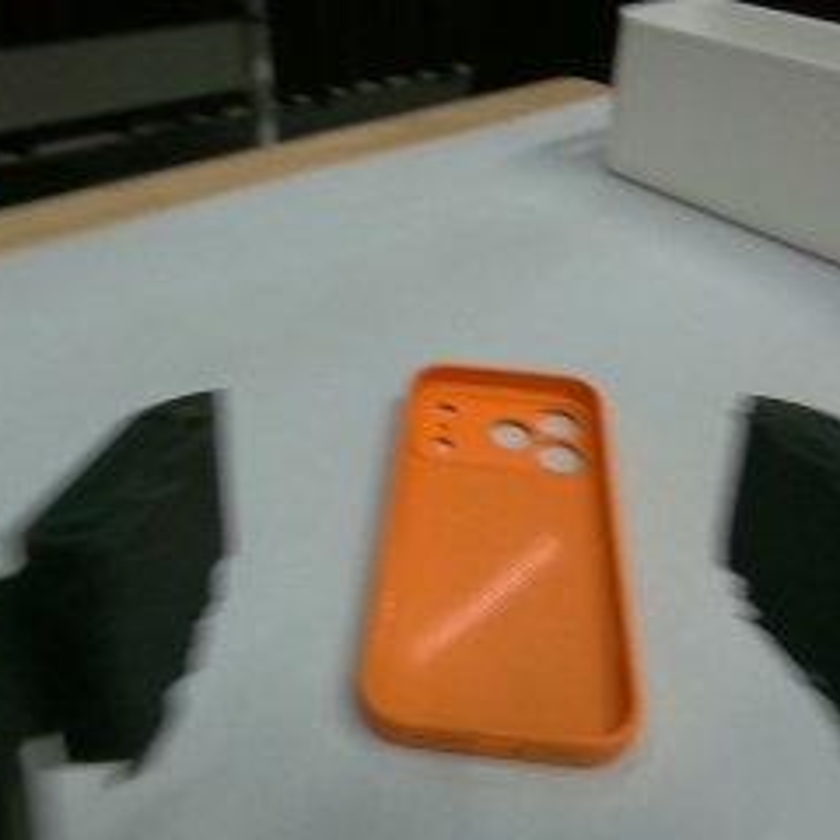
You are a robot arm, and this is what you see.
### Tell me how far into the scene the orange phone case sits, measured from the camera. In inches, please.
9.8

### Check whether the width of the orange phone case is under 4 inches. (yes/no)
yes

